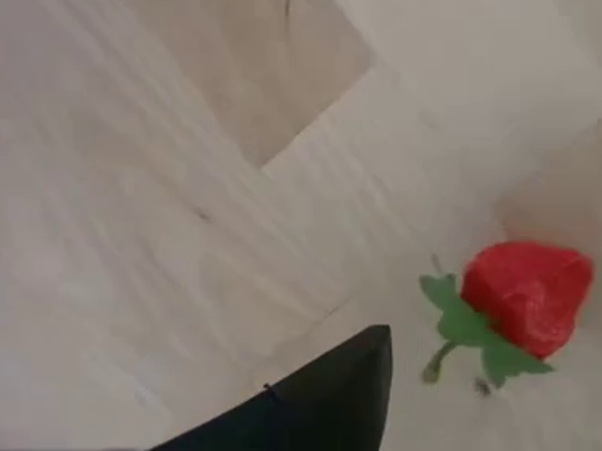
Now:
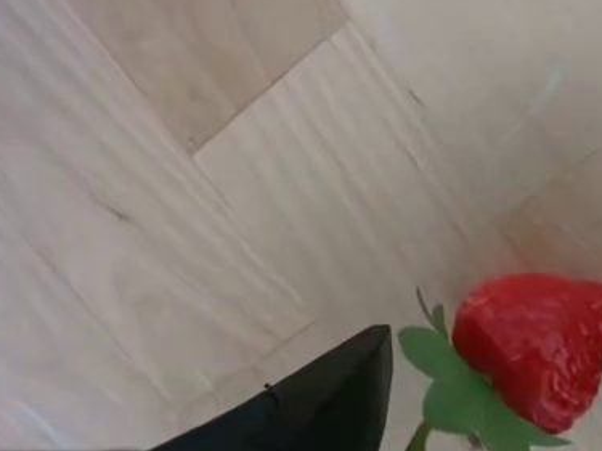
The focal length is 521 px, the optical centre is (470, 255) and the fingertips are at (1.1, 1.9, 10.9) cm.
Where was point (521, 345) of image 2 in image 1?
[512, 292]
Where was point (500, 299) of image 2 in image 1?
[495, 259]
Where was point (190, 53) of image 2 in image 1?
[260, 93]
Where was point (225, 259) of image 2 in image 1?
[284, 248]
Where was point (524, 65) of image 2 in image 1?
[503, 91]
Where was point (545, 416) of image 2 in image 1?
[534, 345]
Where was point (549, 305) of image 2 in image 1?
[533, 264]
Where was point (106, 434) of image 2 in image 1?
[188, 394]
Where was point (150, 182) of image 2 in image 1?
[228, 190]
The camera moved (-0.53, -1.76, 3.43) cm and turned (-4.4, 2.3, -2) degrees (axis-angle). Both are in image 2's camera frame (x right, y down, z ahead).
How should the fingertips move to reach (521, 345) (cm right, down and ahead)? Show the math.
In image 1: (512, 292)
Lens distortion: small
Without the rotation = (512, 292) rotated by (4.4, -2.3, 2) degrees = (490, 253)
Parallax in y = 253 − 345 = -92 px
Pixels from centre = 253 − 255 = -2 px
Depth = (focal length × move down − pixels from centre × move ahead) ÷ parallax = (521 × (-1.76) − (-2) × 3.43) ÷ (-92) = (-916.96 − (-6.86)) ÷ (-92) = -910.1 ÷ (-92) = 9.9 cm
Right of the camera = (x − centre x) × depth ÷ focal length = (521 − 470) × 9.9 ÷ 521 = 1.0 cm
Down from the camera = (y − centre y) × depth ÷ focal length = (345 − 255) × 9.9 ÷ 521 = 1.7 cm
From the fingertips = (right, down, depth) − fingertips = (1.0, 1.7, 9.9) − (1.1, 1.9, 10.9) = (-0.1, -0.2, -1.0) cm
Between the fingers? yes
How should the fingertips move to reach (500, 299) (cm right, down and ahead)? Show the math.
In image 1: (495, 259)
Lens distortion: small
Without the rotation = (495, 259) rotated by (4.4, -2.3, 2) degrees = (475, 219)
Parallax in y = 219 − 299 = -80 px
Pixels from centre = 219 − 255 = -36 px
Depth = (focal length × move down − pixels from centre × move ahead) ÷ parallax = (521 × (-1.76) − (-36) × 3.43) ÷ (-80) = (-916.96 − (-123.48)) ÷ (-80) = -793.48 ÷ (-80) = 9.9 cm
Right of the camera = (x − centre x) × depth ÷ focal length = (500 − 470) × 9.9 ÷ 521 = 0.6 cm
Down from the camera = (y − centre y) × depth ÷ focal length = (299 − 255) × 9.9 ÷ 521 = 0.8 cm
From the fingertips = (right, down, depth) − fingertips = (0.6, 0.8, 9.9) − (1.1, 1.9, 10.9) = (-0.5, -1.1, -1.0) cm
Between the fingers? maybe
